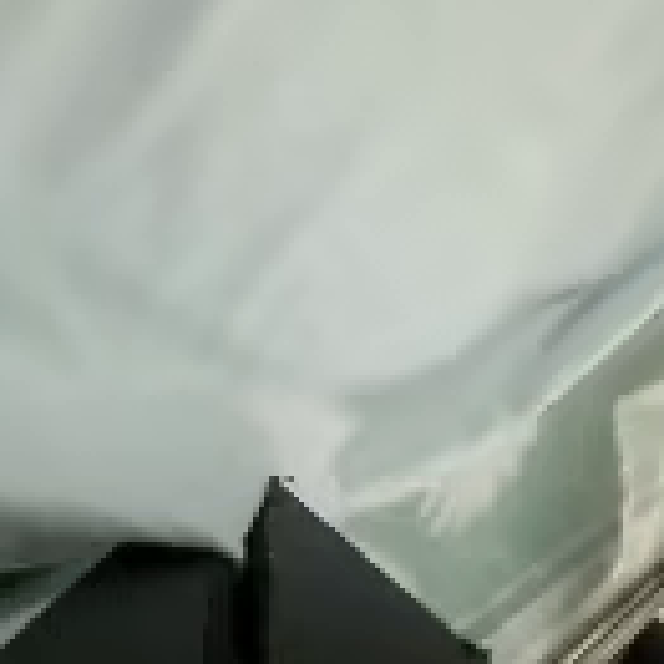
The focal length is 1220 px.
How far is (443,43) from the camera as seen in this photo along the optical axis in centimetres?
37.2

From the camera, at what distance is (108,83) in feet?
0.883

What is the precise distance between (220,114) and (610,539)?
0.432 meters

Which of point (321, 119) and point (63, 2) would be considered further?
point (321, 119)

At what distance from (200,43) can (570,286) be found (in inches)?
10.37

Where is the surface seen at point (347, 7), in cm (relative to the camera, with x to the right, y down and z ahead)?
(0.4, -8.8, 32.9)

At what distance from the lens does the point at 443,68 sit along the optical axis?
37.7cm

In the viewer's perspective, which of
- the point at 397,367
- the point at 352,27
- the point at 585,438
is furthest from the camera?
the point at 585,438

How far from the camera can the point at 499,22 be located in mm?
393

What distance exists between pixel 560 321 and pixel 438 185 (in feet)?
0.484

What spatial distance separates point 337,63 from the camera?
33.4cm

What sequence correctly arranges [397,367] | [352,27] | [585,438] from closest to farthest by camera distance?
[352,27] → [397,367] → [585,438]

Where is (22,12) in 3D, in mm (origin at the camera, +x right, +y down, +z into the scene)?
(-62, -65, 242)

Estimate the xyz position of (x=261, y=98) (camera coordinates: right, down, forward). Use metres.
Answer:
(-0.018, -0.060, 0.314)

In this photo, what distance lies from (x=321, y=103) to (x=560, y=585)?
35.9 centimetres

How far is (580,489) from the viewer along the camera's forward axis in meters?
0.603

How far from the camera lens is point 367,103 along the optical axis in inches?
13.86

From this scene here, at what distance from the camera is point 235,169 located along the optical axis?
315 millimetres

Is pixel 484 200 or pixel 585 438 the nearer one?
pixel 484 200

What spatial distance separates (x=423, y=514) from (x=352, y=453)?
71 mm

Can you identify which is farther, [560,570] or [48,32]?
[560,570]

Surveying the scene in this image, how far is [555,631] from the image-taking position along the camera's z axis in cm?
62.7

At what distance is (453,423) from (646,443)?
0.781 feet
